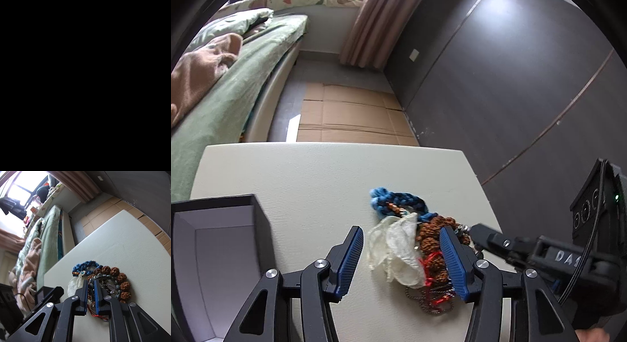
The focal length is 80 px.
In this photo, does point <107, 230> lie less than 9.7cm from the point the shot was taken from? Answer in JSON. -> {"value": false}
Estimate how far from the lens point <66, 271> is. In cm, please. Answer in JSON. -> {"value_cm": 26.5}
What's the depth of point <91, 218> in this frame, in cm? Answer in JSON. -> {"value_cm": 107.7}
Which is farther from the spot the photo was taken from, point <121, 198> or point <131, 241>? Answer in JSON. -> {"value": "point <121, 198>"}
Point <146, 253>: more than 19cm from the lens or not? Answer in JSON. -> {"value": false}
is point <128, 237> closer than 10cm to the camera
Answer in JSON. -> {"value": false}
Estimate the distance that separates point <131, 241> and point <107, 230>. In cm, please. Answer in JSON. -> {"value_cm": 7.8}
